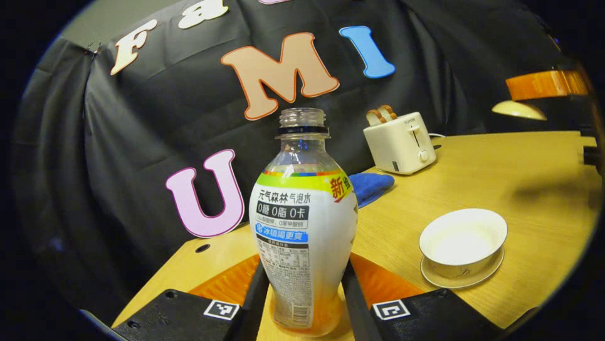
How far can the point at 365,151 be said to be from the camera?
72.9cm

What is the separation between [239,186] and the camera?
2.281 feet

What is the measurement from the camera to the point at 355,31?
0.634 m

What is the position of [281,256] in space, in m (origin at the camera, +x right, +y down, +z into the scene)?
(-0.011, 0.050, 0.093)

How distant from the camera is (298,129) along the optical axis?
10.0 cm

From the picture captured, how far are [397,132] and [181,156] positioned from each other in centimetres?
71.6

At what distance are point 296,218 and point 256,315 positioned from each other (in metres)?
0.064

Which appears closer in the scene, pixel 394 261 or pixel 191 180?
pixel 394 261

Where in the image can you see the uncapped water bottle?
(306,208)

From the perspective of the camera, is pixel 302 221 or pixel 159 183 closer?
pixel 302 221

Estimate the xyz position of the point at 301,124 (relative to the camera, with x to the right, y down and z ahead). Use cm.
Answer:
(-0.1, -2.7, 10.0)

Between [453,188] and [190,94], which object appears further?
[190,94]

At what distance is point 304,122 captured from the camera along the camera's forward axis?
100 mm

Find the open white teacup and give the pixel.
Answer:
[462,243]

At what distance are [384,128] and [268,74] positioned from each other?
474 millimetres

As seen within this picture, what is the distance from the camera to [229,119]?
66.7 centimetres

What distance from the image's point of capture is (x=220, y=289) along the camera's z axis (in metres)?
0.084

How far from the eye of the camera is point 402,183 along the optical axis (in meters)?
0.461

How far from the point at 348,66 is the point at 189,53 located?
0.661 metres
